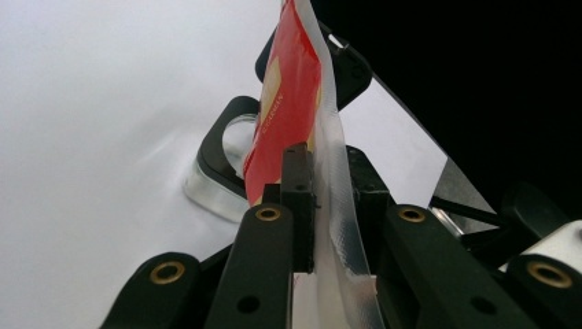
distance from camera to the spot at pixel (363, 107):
16.8 in
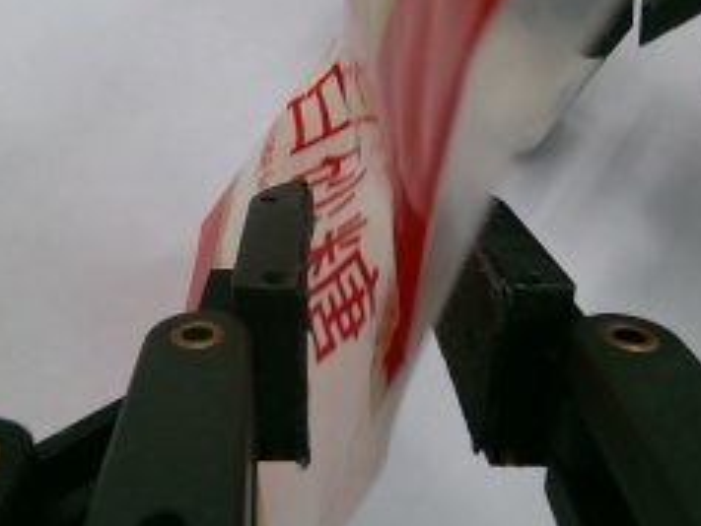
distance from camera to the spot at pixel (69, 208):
8.9 in
